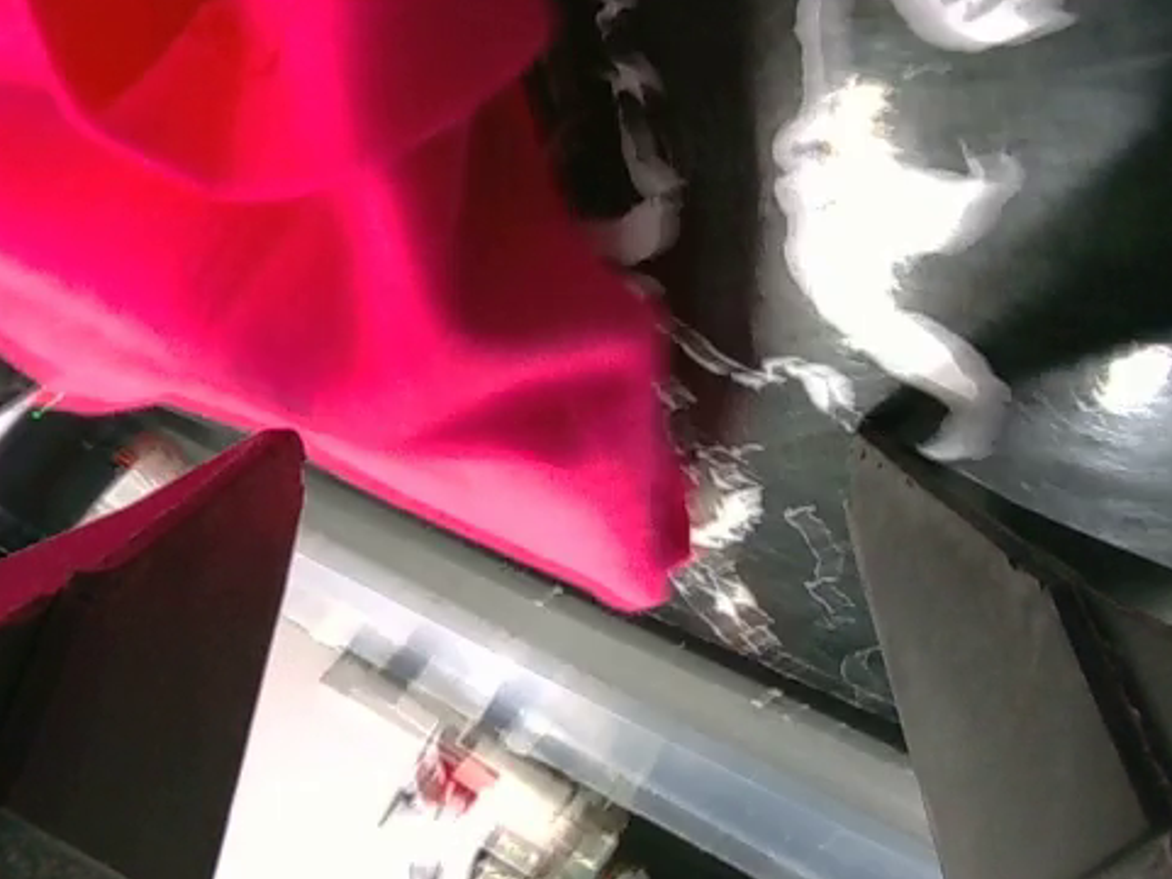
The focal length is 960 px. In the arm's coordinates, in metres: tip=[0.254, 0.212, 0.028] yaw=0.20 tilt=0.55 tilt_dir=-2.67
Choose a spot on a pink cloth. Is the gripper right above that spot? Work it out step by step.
Pink cloth: pixel (169, 15)
Where the gripper would land: (640, 340)
Offset right in the image ≈ -0.041 m
Offset up in the image ≈ 0.074 m
Image right, in the arm's axes = (cos(yaw), sin(yaw)) = (cos(0.20), sin(0.20)) = (0.980, 0.199)
Image up, in the arm's axes = (-sin(yaw), cos(yaw)) = (-0.199, 0.980)
Move = offset right × image right + offset up × image up = -0.041 × (0.980, 0.199) + 0.074 × (-0.199, 0.980) = (-0.055, 0.064) m
Goal = tip + move = (0.254, 0.212) + (-0.055, 0.064) = (0.199, 0.276) m
Length of the move = √((-0.055)² + 0.064²) = 0.084 m
Lined up (within 0.02 m)? 0.084 ≥ 0.02, so no
